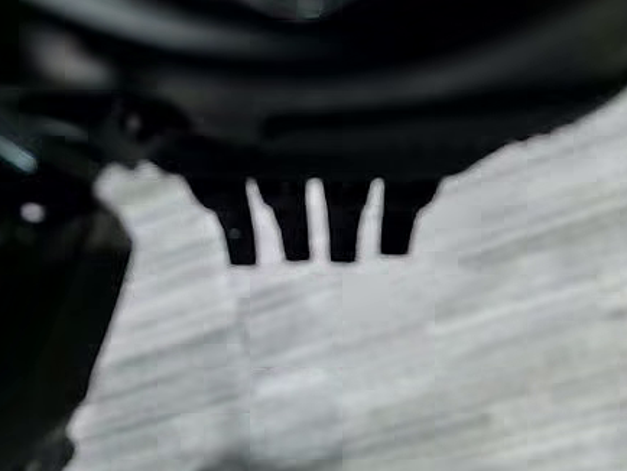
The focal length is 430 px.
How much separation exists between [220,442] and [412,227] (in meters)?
0.73

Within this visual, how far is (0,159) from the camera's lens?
6.8 cm

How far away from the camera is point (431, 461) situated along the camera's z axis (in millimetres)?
588

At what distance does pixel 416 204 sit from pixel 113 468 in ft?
3.17

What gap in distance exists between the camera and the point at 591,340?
21.11 inches

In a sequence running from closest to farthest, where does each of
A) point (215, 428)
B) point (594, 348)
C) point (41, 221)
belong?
point (41, 221) < point (594, 348) < point (215, 428)

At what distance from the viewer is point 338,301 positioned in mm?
692

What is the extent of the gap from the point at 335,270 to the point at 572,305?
34.3cm

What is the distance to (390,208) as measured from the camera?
126mm

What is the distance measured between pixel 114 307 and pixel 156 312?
32.92 inches

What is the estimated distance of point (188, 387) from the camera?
799 millimetres

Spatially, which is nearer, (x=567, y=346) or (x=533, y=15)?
(x=533, y=15)

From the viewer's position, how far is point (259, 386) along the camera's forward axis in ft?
2.40

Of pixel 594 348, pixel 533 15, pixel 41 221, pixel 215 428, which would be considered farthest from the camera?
pixel 215 428

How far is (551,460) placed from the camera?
0.53 meters

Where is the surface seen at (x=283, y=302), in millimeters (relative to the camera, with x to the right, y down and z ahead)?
(-50, 115, 740)

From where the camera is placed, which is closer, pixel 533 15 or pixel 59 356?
pixel 533 15

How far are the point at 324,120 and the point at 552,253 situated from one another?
607mm

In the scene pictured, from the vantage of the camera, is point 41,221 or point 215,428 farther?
point 215,428

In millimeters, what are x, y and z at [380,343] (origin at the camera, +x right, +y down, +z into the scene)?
(102, 164, 649)

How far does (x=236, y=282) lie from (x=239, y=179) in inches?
28.72

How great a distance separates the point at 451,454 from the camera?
1.899 ft

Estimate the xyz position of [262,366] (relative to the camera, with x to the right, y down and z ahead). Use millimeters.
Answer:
(-87, 224, 738)
